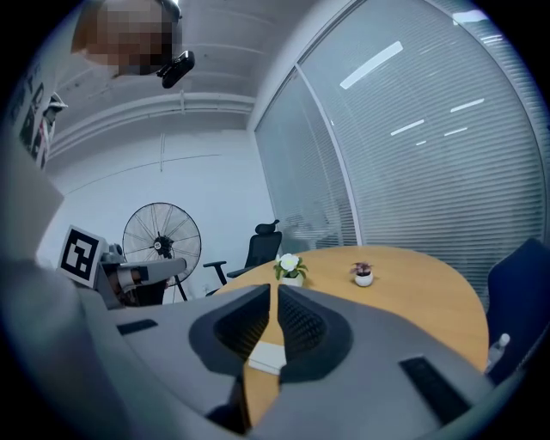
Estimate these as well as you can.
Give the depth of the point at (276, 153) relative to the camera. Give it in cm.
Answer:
140.9
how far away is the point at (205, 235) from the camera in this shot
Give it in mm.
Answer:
1489
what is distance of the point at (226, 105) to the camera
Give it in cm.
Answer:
141.3
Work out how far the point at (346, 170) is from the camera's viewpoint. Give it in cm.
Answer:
76.0
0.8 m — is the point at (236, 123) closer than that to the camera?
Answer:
No
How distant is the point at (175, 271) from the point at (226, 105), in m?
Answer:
2.212
